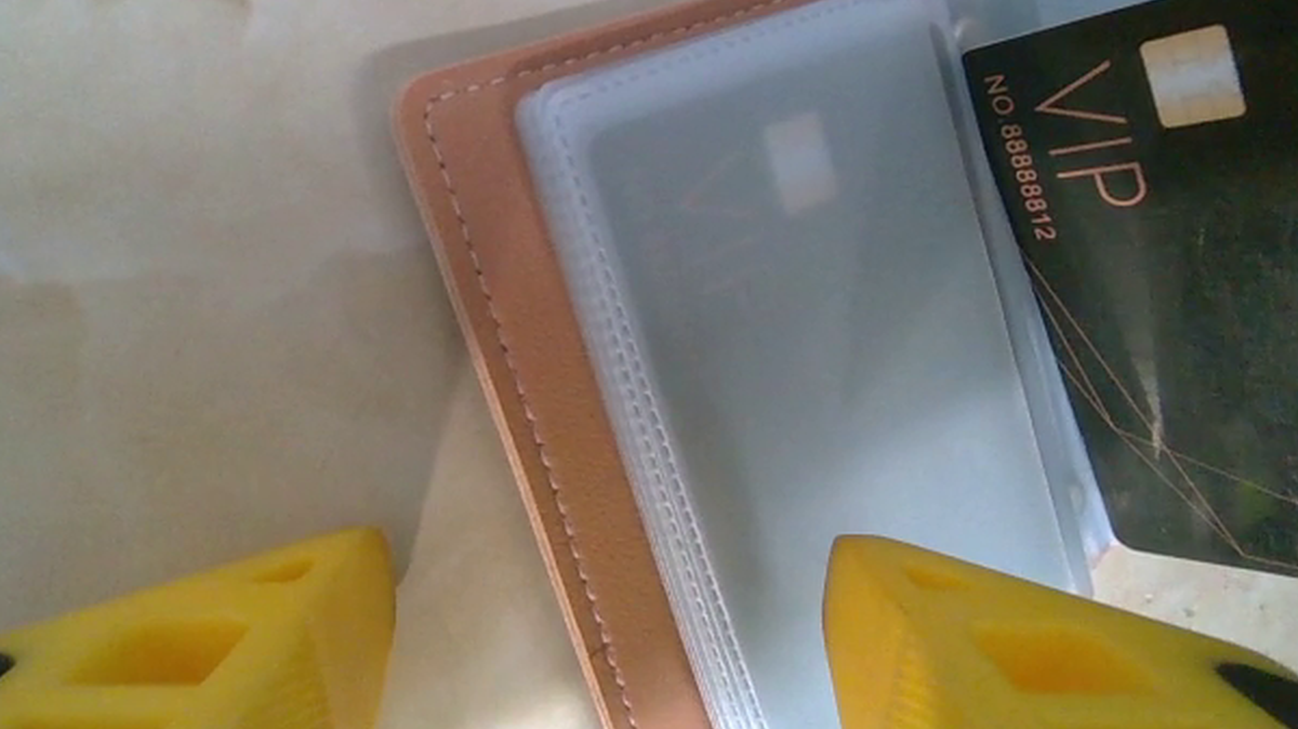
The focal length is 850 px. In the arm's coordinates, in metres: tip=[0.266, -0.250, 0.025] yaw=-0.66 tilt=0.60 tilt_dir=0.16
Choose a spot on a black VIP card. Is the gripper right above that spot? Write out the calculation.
Black VIP card: at (1169, 301)
Where the gripper would land: (579, 550)
Offset right in the picture ~ 0.067 m
Offset up in the picture ~ 0.029 m
Picture right, in the arm's axes = (cos(yaw), sin(yaw)) = (cos(-0.66), sin(-0.66)) = (0.790, -0.613)
Picture up, in the arm's axes = (-sin(yaw), cos(yaw)) = (0.613, 0.790)
Move = offset right * picture right + offset up * picture up = 0.067 * (0.790, -0.613) + 0.029 * (0.613, 0.790) = (0.071, -0.018) m
Goal = tip + move = (0.266, -0.250) + (0.071, -0.018) = (0.337, -0.268) m
Length of the move = sqrt(0.071**2 + (-0.018)**2) = 0.073 m
Lined up (within 0.02 m)? 0.073 >= 0.02, so no
